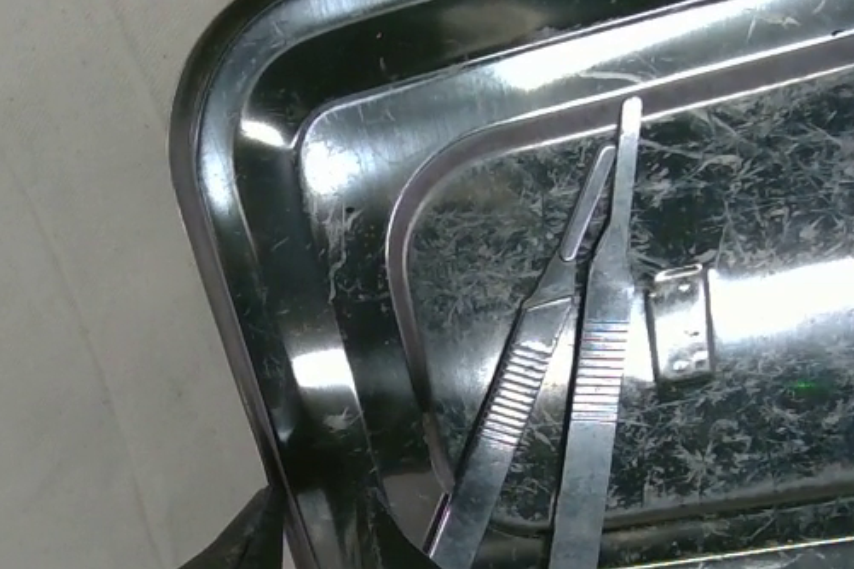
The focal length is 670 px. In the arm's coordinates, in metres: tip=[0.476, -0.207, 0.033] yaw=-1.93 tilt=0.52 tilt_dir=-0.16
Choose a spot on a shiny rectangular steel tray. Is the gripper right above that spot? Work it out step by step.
Shiny rectangular steel tray: at (387, 130)
Spot straight below the gripper: (325, 484)
Offset right in the image ~ 0.012 m
Offset up in the image ~ 0.076 m
Image right, in the arm's axes = (cos(yaw), sin(yaw)) = (cos(-1.93), sin(-1.93)) = (-0.352, -0.936)
Image up, in the arm's axes = (-sin(yaw), cos(yaw)) = (0.936, -0.352)
Move = offset right * image right + offset up * image up = 0.012 * (-0.352, -0.936) + 0.076 * (0.936, -0.352) = (0.067, -0.038) m
Goal = tip + move = (0.476, -0.207) + (0.067, -0.038) = (0.543, -0.245) m
Distance to move = sqrt(0.067**2 + (-0.038)**2) = 0.077 m
Lined up (within 0.02 m)? 0.077 >= 0.02, so no
